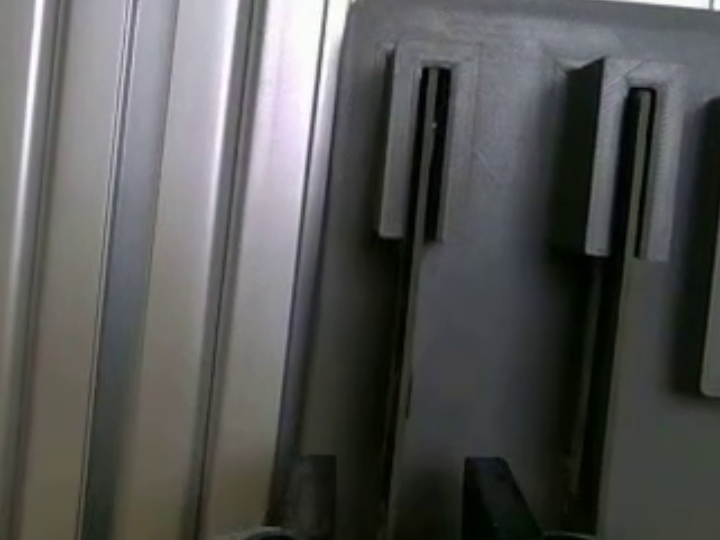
The real-world distance between point (662, 440) and point (499, 247) is approximately 2 inches.
Point (631, 471) is at a depth of 7 inches.
The 3D distance between point (631, 471) and point (194, 538) comes to 4 inches.
In this image, the depth of point (682, 222) is roughly 7 inches.
Looking through the camera, point (194, 538) is about 7 inches away.
